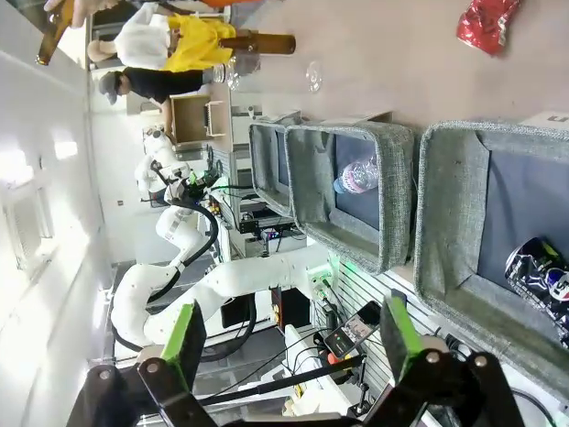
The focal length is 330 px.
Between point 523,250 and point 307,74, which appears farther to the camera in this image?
point 307,74

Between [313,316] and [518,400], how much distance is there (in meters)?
0.870

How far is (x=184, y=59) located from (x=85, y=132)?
333.4cm

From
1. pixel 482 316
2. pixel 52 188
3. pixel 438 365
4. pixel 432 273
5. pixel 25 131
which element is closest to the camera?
pixel 438 365

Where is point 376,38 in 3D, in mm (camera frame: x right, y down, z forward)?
(155, -297, 494)

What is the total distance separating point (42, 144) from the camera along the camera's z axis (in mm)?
2903

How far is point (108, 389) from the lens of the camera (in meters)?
0.081

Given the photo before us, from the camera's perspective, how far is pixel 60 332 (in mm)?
2546

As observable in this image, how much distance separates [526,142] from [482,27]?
0.130 metres

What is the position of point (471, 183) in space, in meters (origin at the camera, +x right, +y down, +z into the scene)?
(0.231, -0.038, 0.364)

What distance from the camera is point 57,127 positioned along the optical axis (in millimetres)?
3366

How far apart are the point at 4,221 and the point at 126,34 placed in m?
1.789

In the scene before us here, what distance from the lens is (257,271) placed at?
3.409ft

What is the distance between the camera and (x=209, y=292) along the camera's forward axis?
1015 mm

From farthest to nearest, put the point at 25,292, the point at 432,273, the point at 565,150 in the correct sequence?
the point at 25,292
the point at 432,273
the point at 565,150

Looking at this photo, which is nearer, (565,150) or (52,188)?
(565,150)

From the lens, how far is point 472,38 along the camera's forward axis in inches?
10.86

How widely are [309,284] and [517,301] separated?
802mm

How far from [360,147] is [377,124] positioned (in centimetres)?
14.4

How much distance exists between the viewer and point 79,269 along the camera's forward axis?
3.465m

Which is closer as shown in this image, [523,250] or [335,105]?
[523,250]

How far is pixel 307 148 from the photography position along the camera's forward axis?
0.679 meters

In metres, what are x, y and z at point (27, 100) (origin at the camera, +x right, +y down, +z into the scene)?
(-2.640, -1.186, 2.510)
